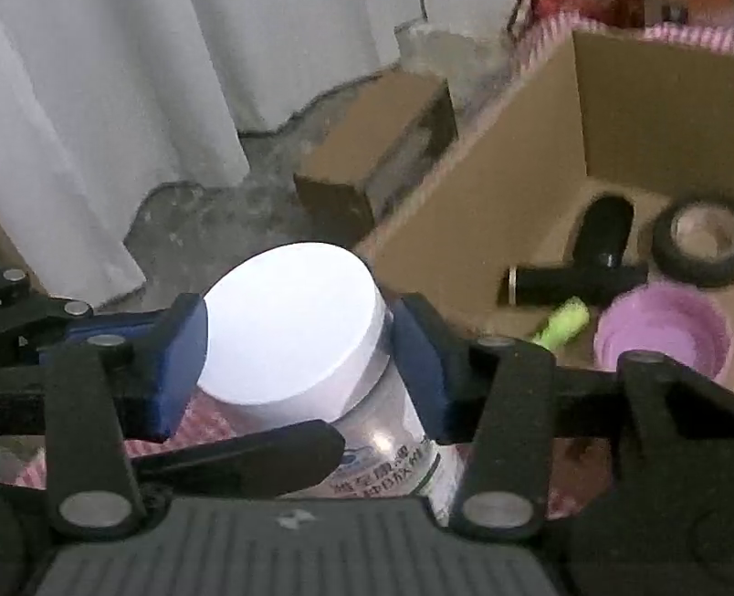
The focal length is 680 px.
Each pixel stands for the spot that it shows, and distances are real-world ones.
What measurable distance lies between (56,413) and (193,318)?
1.92 inches

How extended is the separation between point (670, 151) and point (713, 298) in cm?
9.3

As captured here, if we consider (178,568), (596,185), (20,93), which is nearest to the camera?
(178,568)

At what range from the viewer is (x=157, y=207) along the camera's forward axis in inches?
51.76

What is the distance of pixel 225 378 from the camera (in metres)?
0.14

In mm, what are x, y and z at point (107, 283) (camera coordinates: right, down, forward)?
(-439, -15, 1107)

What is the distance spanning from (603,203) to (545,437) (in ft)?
1.16

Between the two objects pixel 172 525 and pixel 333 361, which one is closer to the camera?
pixel 172 525

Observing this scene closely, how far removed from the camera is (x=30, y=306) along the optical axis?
16.7 centimetres

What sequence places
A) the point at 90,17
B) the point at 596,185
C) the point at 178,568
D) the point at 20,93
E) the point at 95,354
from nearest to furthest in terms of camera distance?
the point at 178,568, the point at 95,354, the point at 596,185, the point at 20,93, the point at 90,17

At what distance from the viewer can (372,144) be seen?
1.01m

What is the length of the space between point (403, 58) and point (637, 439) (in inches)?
61.18

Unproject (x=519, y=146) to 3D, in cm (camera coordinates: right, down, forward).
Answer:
(8.1, -7.7, 34.6)

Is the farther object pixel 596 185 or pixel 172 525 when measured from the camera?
pixel 596 185

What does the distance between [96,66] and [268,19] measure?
377mm

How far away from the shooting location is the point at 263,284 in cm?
15.0

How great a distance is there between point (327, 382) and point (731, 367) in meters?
0.27

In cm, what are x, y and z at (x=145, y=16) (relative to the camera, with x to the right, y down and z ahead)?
(-38.6, -48.3, 107.1)

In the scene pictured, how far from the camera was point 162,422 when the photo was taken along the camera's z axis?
0.09 meters

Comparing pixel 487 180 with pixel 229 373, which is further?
pixel 487 180

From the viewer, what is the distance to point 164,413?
0.313 feet

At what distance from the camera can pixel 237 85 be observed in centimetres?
132.7

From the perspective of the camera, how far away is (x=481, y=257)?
34.7 cm
